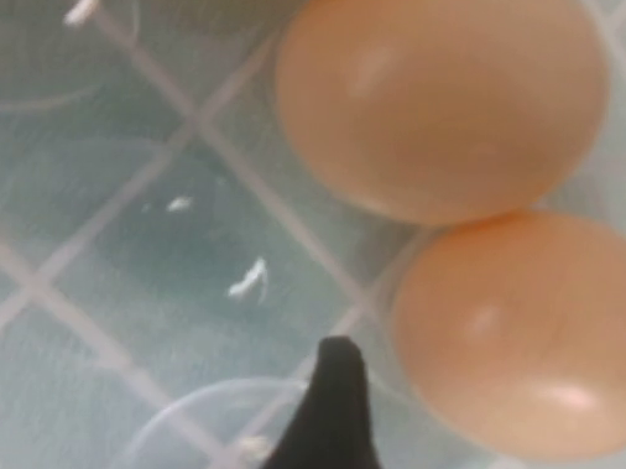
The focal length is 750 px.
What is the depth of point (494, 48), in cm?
11.5
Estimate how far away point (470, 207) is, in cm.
12.3
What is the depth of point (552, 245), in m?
0.126
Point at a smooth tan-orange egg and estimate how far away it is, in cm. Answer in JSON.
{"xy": [442, 74], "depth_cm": 11.1}
